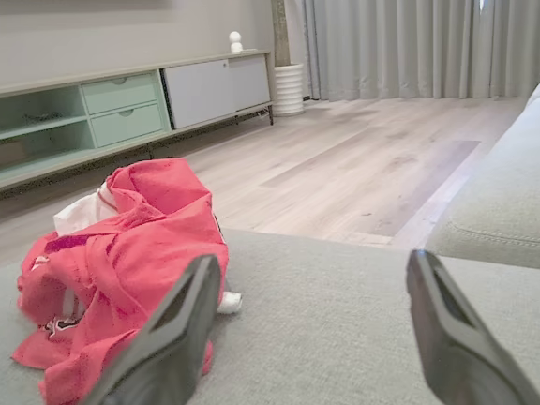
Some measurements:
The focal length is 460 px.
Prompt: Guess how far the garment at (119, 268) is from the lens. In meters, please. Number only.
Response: 0.339

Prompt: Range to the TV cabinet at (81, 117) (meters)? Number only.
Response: 2.138

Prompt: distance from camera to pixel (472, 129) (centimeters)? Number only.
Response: 243.0

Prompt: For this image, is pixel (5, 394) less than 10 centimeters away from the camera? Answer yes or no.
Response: No

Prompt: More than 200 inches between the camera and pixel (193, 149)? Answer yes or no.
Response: No

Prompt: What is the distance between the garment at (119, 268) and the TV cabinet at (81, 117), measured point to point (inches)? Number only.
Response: 78.1

